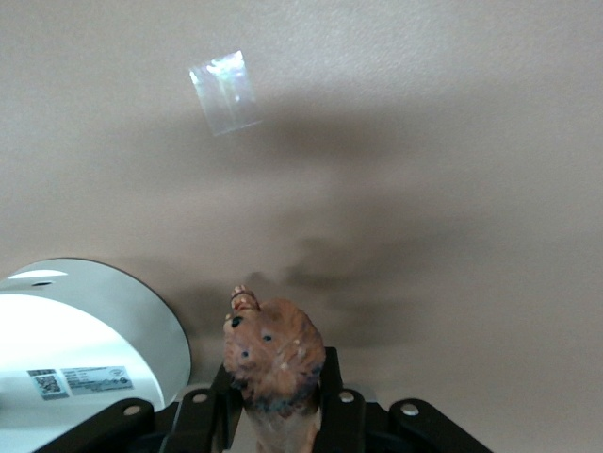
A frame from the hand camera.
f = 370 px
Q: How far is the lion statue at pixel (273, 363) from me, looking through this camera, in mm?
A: Somewhere near 123 mm.
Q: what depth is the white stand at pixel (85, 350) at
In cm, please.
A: I'd say 17.0 cm.
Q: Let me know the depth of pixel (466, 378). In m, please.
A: Roughly 0.205 m from the viewpoint.
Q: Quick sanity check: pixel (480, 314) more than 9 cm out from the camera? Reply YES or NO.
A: YES.
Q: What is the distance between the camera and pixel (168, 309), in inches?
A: That's 7.7 in.
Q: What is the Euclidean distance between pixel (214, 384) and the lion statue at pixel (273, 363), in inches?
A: Just about 0.9 in.
